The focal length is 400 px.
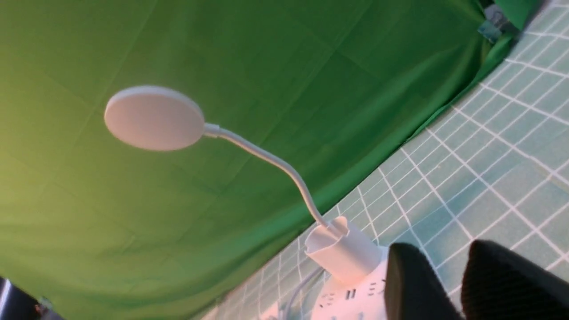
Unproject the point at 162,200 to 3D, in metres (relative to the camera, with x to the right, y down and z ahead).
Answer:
(-0.235, 0.060, 0.733)

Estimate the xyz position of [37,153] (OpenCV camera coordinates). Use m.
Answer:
(-0.432, -0.023, 0.684)

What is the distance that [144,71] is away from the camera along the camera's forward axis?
615 mm

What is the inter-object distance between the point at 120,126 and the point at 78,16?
0.337 metres

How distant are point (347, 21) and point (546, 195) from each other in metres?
0.363

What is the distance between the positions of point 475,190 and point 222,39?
40.8 cm

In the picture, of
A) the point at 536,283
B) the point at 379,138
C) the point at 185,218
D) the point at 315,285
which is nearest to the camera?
the point at 536,283

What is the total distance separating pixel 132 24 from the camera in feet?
1.916

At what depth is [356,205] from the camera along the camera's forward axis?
64.9 centimetres

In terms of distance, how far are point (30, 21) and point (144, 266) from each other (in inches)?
18.17

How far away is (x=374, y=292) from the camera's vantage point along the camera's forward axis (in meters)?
0.415

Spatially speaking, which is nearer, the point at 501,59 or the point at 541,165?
the point at 541,165

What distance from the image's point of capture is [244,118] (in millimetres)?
661

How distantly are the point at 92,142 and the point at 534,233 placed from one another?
2.095ft

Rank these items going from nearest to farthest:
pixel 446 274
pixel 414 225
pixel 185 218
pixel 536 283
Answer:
pixel 536 283 → pixel 446 274 → pixel 414 225 → pixel 185 218

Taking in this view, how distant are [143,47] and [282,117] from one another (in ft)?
0.763

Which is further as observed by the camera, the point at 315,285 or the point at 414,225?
the point at 315,285

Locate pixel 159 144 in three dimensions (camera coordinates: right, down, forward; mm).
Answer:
(-120, -20, 364)

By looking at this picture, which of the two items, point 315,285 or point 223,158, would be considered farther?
point 223,158

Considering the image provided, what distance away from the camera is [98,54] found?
606 mm

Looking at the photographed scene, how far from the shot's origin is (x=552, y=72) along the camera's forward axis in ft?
1.584

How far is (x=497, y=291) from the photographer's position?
0.285ft

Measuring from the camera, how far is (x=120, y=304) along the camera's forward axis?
818mm
